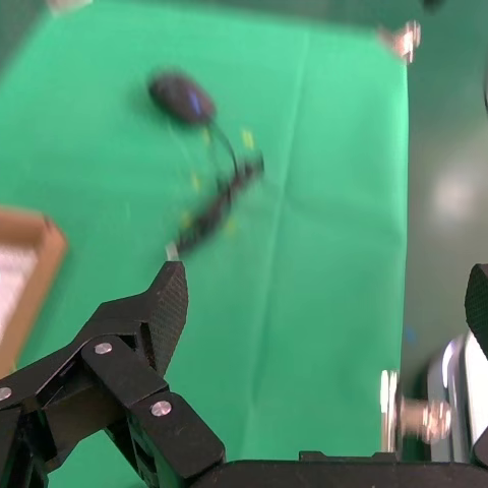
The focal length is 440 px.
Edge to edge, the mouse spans 6.0 cm.
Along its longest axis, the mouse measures 10.2 cm.
